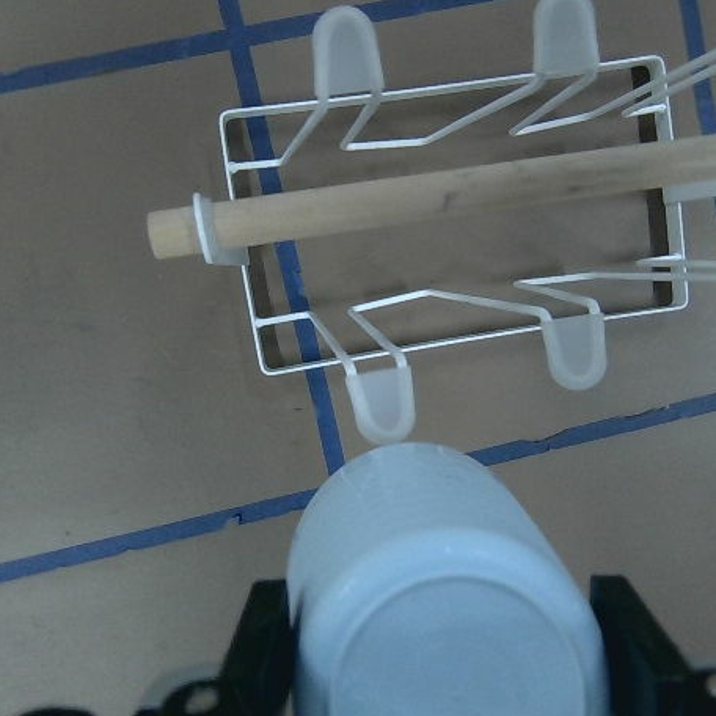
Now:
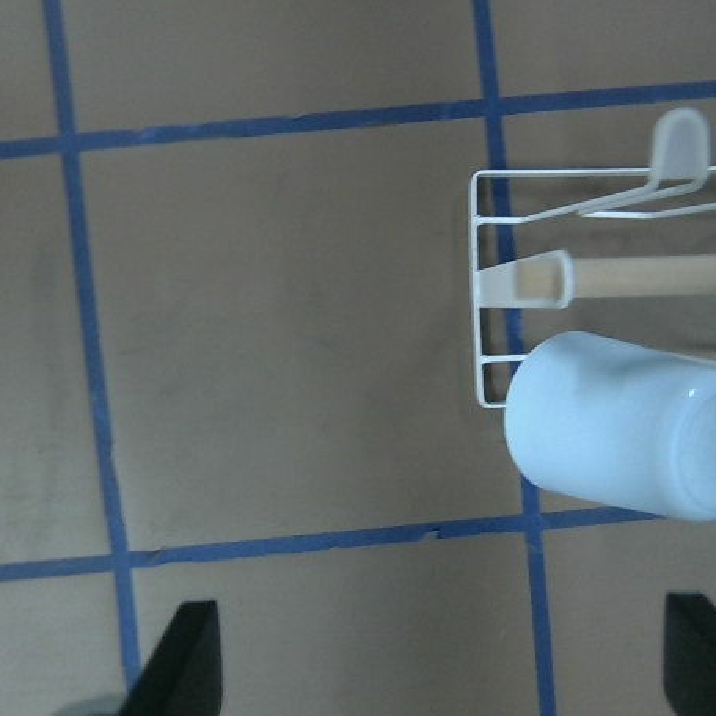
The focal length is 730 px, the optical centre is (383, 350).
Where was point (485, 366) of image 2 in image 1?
[264, 330]
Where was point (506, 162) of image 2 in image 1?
[260, 99]
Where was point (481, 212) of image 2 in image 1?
[235, 159]
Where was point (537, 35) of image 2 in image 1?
out of view
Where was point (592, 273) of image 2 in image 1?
[237, 218]
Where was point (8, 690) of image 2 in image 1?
out of view
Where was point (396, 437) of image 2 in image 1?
[180, 421]
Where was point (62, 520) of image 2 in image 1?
out of view
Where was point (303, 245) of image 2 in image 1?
[40, 220]
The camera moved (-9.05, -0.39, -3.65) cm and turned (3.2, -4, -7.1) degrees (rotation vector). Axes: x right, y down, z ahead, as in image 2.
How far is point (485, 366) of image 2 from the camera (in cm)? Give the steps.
Same point in image 1: (264, 330)
Lens distortion: small
Without the rotation = (264, 330) rotated by (-3.2, 4, 7.1) degrees = (317, 359)
Disparity in x = 317 - 485 = -168 px
Pixels from centre = 317 - 383 = -66 px
Depth = (focal length * move right - pixels from centre * move ahead) / disparity = (730 * (-9.05) - (-66) * (-3.65)) / (-168) = (-6606.5 - 240.9) / (-168) = -6847.4 / (-168) = 40.8 cm
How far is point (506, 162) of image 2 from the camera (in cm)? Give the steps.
Same point in image 1: (260, 99)
Lens distortion: small
Without the rotation = (260, 99) rotated by (-3.2, 4, 7.1) degrees = (342, 136)
Disparity in x = 342 - 506 = -164 px
Pixels from centre = 342 - 383 = -41 px
Depth = (focal length * move right - pixels from centre * move ahead) / disparity = (730 * (-9.05) - (-41) * (-3.65)) / (-164) = (-6606.5 - 149.65) / (-164) = -6756.15 / (-164) = 41.2 cm
